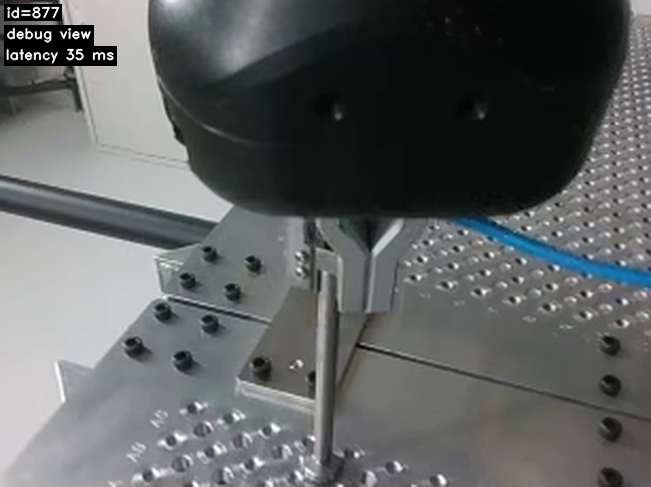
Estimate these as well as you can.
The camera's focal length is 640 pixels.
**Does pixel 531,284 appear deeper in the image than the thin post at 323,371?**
yes

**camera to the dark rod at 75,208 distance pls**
approximately 51.2 cm

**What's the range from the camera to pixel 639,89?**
approximately 65.4 cm

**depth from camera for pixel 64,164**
approximately 186.8 cm

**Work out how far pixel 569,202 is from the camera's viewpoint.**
approximately 47.8 cm

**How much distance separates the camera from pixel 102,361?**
approximately 33.8 cm

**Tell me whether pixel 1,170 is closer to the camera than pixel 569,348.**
no

